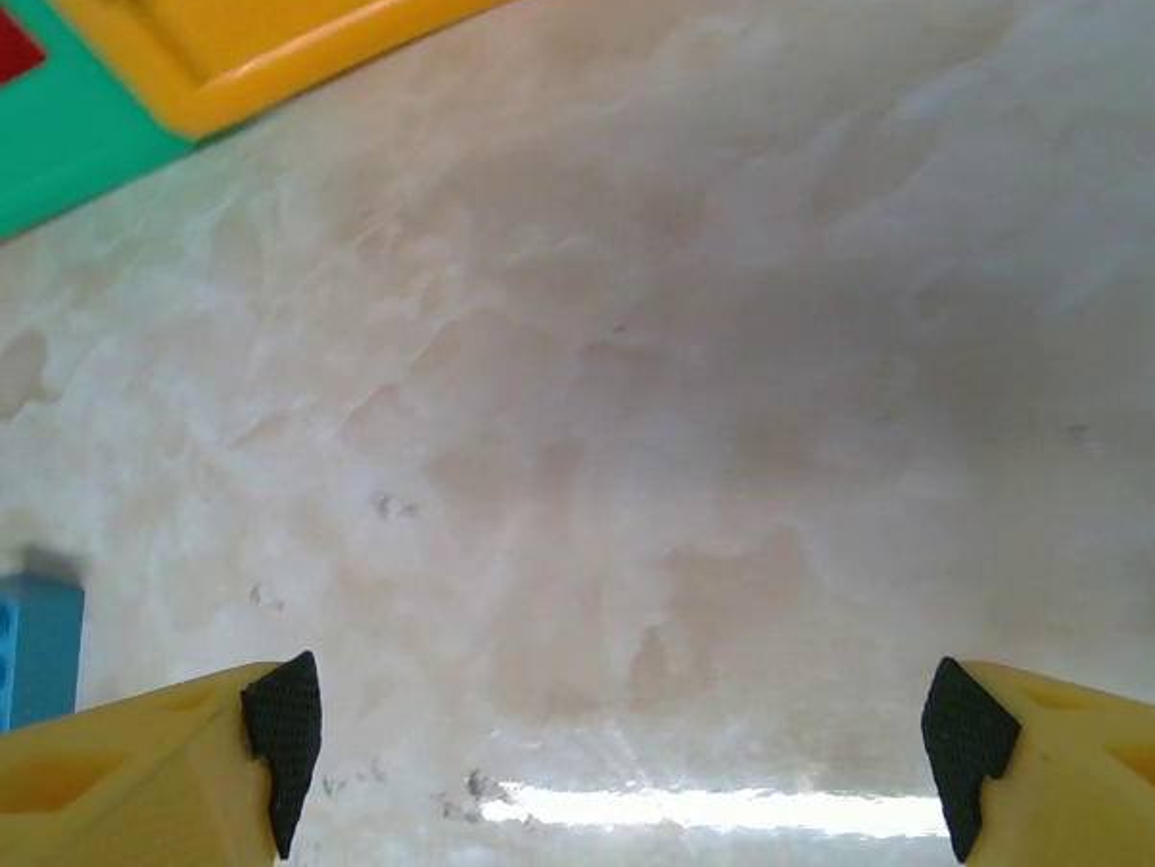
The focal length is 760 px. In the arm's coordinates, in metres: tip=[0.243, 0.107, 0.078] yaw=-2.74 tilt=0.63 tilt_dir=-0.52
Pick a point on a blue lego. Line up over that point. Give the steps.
Blue lego: pixel (39, 647)
Spot straight below the gripper: (751, 594)
Error right in the image ≈ -0.216 m
Error up in the image ≈ -0.030 m
Image right, in the arm's axes = (cos(yaw), sin(yaw)) = (cos(-2.74), sin(-2.74)) = (-0.920, -0.391)
Image up, in the arm's axes = (-sin(yaw), cos(yaw)) = (0.391, -0.920)
Move = error right × image right + error up × image up = -0.216 × (-0.920, -0.391) + (-0.030) × (0.391, -0.920) = (0.187, 0.112) m
New position = tip + move = (0.243, 0.107) + (0.187, 0.112) = (0.430, 0.219) m
Distance to move = √(0.187² + 0.112²) = 0.218 m
Already lined up (within 0.02 m)? 0.218 ≥ 0.02, so no
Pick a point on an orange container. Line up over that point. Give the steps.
Orange container: pixel (288, 23)
Spot straight below the gripper: (751, 594)
Error right in the image ≈ -0.088 m
Error up in the image ≈ 0.121 m
Image right, in the arm's axes = (cos(yaw), sin(yaw)) = (cos(-2.74), sin(-2.74)) = (-0.920, -0.391)
Image up, in the arm's axes = (-sin(yaw), cos(yaw)) = (0.391, -0.920)
Move = error right × image right + error up × image up = -0.088 × (-0.920, -0.391) + 0.121 × (0.391, -0.920) = (0.128, -0.077) m
New position = tip + move = (0.243, 0.107) + (0.128, -0.077) = (0.371, 0.030) m
Distance to move = √(0.128² + (-0.077)²) = 0.149 m
Already lined up (within 0.02 m)? 0.149 ≥ 0.02, so no
